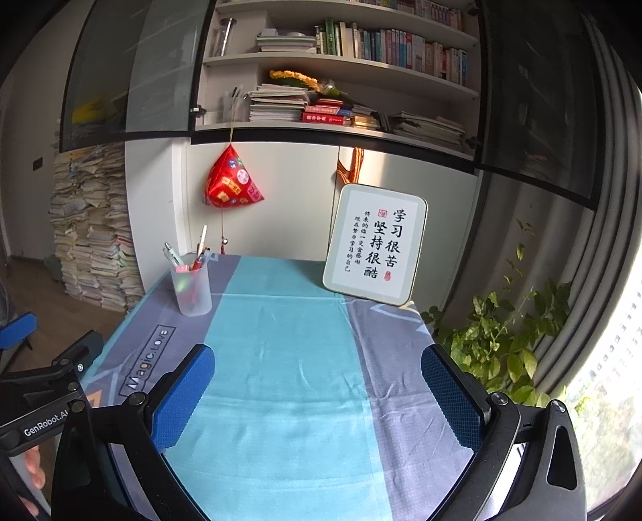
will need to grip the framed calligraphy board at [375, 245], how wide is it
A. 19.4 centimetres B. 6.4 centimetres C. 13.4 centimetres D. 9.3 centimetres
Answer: A.
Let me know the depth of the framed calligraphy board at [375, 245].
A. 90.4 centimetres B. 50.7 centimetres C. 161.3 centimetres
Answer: B.
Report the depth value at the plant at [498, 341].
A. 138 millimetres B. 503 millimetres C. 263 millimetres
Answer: B.
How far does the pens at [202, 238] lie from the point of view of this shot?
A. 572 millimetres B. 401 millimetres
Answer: B.
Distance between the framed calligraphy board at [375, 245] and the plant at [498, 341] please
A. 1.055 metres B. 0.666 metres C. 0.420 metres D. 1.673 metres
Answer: C.
